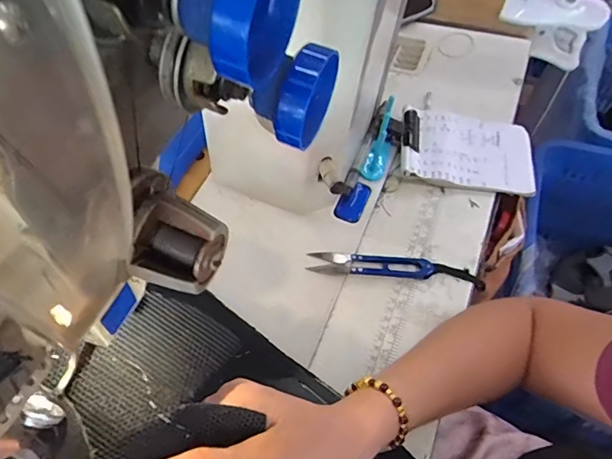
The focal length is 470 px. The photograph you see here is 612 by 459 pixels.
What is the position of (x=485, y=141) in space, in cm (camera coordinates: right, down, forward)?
(21.5, -10.6, 56.3)

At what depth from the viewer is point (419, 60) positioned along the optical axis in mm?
680

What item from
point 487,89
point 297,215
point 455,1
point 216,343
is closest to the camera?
point 216,343

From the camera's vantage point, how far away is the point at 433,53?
67.7 cm

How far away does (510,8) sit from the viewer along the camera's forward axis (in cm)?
73.3

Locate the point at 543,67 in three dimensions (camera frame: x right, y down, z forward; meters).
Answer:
(0.409, -0.279, 0.811)

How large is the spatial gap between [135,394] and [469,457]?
0.456 meters

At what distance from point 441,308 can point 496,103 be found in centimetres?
35.6

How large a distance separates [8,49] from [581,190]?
986 mm

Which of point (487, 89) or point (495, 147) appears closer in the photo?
point (495, 147)

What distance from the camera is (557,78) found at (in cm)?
83.6

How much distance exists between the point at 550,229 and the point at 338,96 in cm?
82.3

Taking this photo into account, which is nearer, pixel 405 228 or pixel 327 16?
pixel 327 16

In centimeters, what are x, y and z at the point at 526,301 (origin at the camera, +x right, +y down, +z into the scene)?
(18.3, 5.9, 38.9)

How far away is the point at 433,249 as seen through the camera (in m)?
0.478

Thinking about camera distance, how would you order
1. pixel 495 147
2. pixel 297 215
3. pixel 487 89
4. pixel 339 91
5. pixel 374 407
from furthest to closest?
1. pixel 487 89
2. pixel 495 147
3. pixel 297 215
4. pixel 339 91
5. pixel 374 407

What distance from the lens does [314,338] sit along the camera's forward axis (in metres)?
0.423

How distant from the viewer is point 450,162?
530 mm

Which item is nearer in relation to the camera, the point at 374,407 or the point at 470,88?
the point at 374,407

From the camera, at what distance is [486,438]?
0.544 meters

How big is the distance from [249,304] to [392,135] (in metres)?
0.266

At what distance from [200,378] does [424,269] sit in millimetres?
290

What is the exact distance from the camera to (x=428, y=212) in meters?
0.511
